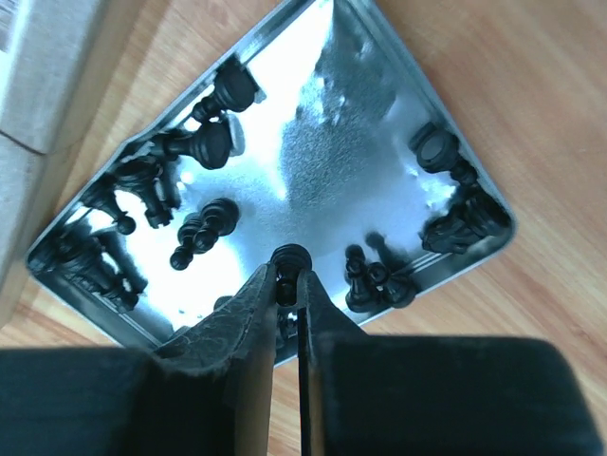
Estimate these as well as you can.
> In this picture, how far from the camera is the spot at column 372, row 17?
[A] 12.8 centimeters
[B] 27.7 centimeters
[A] 12.8 centimeters
> Quick one: depth of the spot at column 216, row 335?
[A] 8.4 centimeters
[B] 17.5 centimeters
[A] 8.4 centimeters
> Which is further off, the spot at column 173, row 219 or the spot at column 524, row 128?
[A] the spot at column 524, row 128
[B] the spot at column 173, row 219
[B] the spot at column 173, row 219
